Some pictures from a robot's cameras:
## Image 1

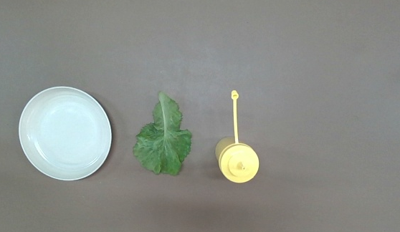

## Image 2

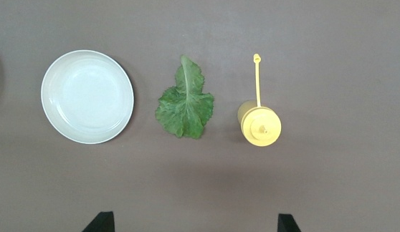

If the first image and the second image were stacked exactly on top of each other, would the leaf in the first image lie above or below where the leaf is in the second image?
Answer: below
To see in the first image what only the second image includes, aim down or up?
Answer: down
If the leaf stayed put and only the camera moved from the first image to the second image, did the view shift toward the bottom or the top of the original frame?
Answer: the bottom
